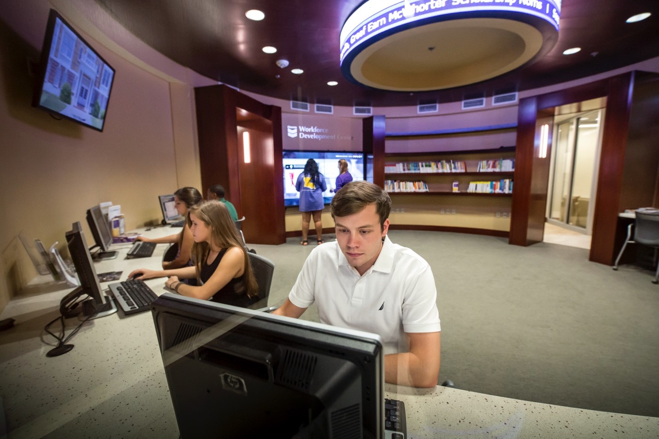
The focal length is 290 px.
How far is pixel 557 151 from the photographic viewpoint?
7.16 m

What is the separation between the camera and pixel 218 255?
163 cm

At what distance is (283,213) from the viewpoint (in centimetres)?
541

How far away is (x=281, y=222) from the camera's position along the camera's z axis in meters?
5.41

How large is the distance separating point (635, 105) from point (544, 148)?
4.34 ft

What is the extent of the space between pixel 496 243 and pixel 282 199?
160 inches

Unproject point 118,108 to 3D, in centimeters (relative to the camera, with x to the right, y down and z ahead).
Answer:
(-208, -109, 286)

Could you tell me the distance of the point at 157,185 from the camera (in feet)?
11.9

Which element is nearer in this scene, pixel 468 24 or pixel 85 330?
pixel 85 330

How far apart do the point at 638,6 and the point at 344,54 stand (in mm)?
2806

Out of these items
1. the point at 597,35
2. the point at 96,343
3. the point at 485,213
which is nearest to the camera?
the point at 96,343

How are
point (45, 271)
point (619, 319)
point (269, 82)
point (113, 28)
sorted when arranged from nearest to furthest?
point (45, 271) → point (113, 28) → point (619, 319) → point (269, 82)

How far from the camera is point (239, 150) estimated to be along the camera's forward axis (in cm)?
532

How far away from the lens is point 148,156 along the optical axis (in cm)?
342

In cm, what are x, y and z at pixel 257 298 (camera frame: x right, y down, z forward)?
(-43, 47, 173)

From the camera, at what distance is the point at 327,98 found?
5766 mm

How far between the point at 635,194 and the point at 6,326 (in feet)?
19.7

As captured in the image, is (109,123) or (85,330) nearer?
(85,330)

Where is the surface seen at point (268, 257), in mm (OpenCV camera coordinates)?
(-955, 591, 4531)

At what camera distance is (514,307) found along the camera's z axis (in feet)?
9.28

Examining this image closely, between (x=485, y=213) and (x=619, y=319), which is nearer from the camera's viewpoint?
(x=619, y=319)

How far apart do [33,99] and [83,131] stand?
0.87m

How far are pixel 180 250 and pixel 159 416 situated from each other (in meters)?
1.60
